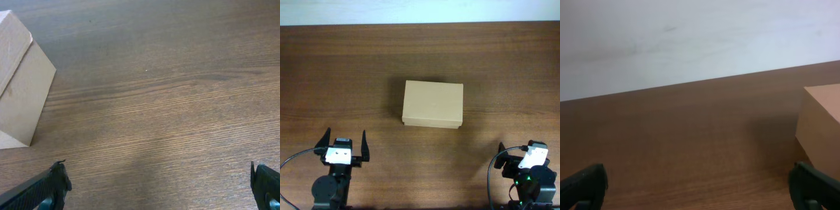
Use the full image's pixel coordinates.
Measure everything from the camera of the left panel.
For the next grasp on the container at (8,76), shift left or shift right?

left

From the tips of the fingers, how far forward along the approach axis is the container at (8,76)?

around 0.129 m

